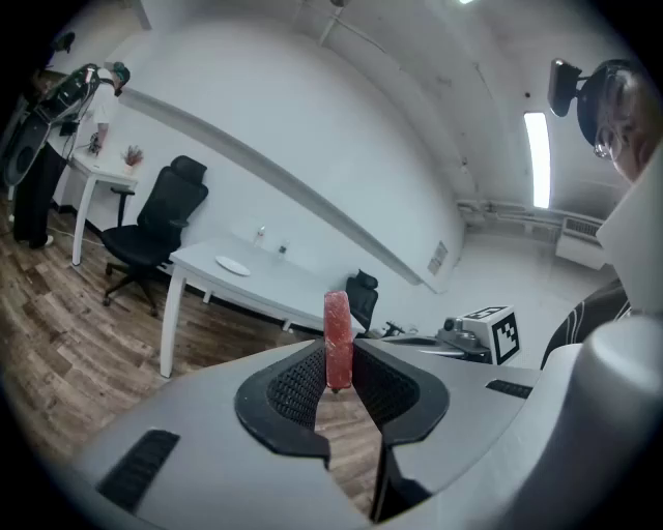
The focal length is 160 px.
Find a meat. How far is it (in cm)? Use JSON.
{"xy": [339, 339], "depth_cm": 10.2}
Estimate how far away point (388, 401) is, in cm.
6.6
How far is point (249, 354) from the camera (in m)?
1.08
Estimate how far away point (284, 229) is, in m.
1.50
